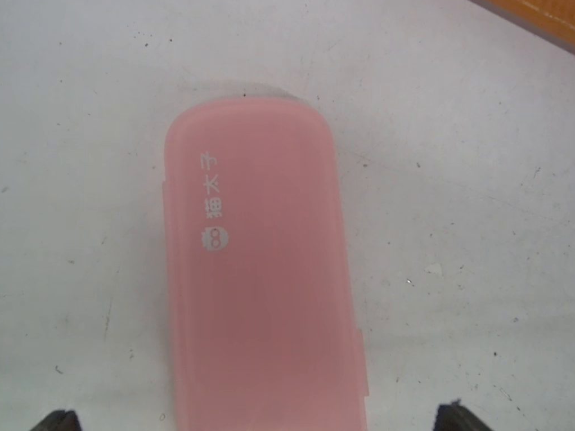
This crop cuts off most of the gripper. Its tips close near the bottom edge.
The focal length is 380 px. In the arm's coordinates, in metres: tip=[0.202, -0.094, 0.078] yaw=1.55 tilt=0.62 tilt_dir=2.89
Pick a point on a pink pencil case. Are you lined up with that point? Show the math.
Pink pencil case: pixel (260, 308)
Spot straight below the gripper: (220, 361)
Gap right in the picture ~ 0.017 m
Gap up in the picture ~ 0.019 m
Picture right, in the arm's axes = (cos(yaw), sin(yaw)) = (cos(1.55), sin(1.55)) = (0.021, 1.000)
Picture up, in the arm's axes = (-sin(yaw), cos(yaw)) = (-1.000, 0.021)
Move = gap right * picture right + gap up * picture up = 0.017 * (0.021, 1.000) + 0.019 * (-1.000, 0.021) = (-0.019, 0.017) m
New position = tip + move = (0.202, -0.094) + (-0.019, 0.017) = (0.183, -0.077) m
Length of the move = sqrt((-0.019)**2 + 0.017**2) = 0.025 m
Lined up (within 0.02 m)? 0.025 >= 0.02, so no
